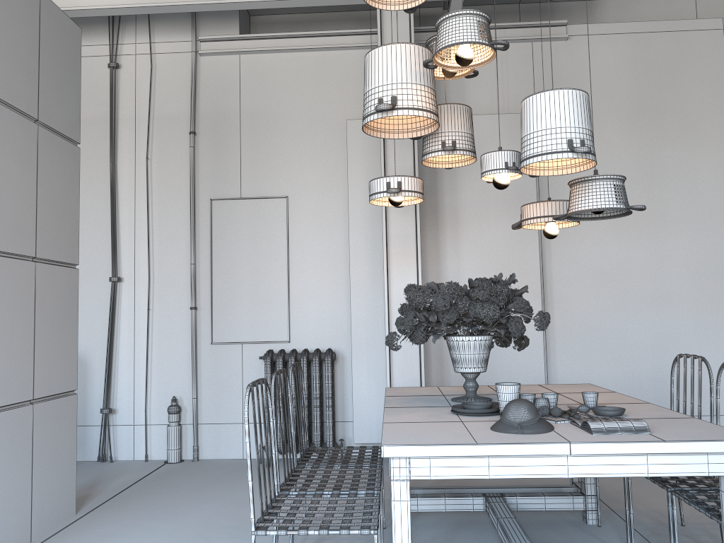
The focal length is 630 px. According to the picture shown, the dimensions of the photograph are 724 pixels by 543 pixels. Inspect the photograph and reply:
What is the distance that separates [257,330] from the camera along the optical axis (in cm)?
567

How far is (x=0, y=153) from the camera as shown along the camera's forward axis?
3355 mm

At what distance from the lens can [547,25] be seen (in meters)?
5.72

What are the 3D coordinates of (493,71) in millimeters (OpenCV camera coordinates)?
(1204, -1841, 5758)

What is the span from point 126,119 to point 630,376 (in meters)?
5.14

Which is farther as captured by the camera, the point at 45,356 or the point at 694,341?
the point at 694,341

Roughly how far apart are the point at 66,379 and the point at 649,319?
4677 mm

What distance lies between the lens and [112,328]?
5661 millimetres

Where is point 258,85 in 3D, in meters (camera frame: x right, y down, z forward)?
(-0.97, -1.73, 5.85)

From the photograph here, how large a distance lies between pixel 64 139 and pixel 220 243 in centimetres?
191

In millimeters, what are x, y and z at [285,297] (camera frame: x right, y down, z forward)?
(-688, 234, 5677)

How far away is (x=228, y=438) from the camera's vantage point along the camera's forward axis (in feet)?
18.4

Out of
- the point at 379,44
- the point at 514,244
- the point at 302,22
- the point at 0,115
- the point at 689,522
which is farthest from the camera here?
the point at 302,22

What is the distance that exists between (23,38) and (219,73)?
2.41 m

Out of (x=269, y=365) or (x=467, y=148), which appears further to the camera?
(x=269, y=365)

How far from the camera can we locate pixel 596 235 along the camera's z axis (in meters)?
5.60

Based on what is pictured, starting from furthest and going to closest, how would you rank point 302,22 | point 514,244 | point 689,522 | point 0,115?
point 302,22 > point 514,244 > point 689,522 > point 0,115

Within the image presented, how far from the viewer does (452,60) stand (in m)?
3.03

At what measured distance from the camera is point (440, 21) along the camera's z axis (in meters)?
2.87

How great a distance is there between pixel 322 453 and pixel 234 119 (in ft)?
11.5

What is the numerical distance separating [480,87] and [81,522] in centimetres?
469

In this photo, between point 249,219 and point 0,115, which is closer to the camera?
point 0,115

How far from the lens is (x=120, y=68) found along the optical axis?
19.4ft
